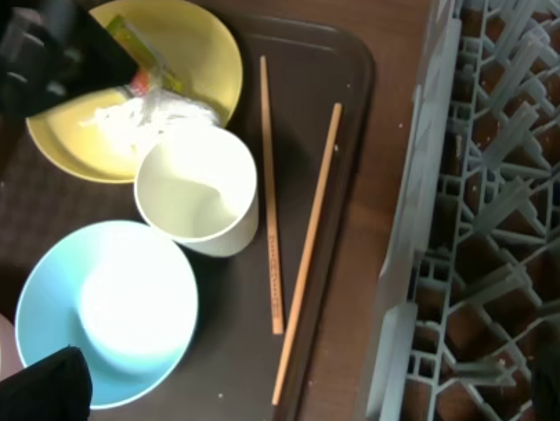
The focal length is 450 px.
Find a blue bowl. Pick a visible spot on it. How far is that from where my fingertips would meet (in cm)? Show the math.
Where the fingertips would meet: pixel (300, 386), depth ≈ 9.5 cm
Blue bowl: pixel (116, 251), depth ≈ 32.6 cm
Ahead = object depth - fingertip depth = 32.6 - 9.5 = 23.1 cm
Right of the fingertips ≈ -13.4 cm
Down from the fingertips ≈ -1.3 cm
Straight-line distance = sqrt(ahead^2 + right^2 + down^2) = sqrt(23.1^2 + (-13.4)^2 + (-1.3)^2) = 26.7 cm
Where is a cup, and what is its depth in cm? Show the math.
Location: (197, 175)
Edges: (177, 241), (230, 133)
Apparent size = sqrt((230 - 177)^2 + (241 - 133)^2) = 120 px
Physical size ≈ 8.4 cm
Distance from the camera = focal length * physical size / apparent size = 450 * 8.4 / 120 = 31.5 cm
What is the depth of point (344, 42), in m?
0.40
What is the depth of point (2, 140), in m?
0.39
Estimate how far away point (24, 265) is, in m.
0.35
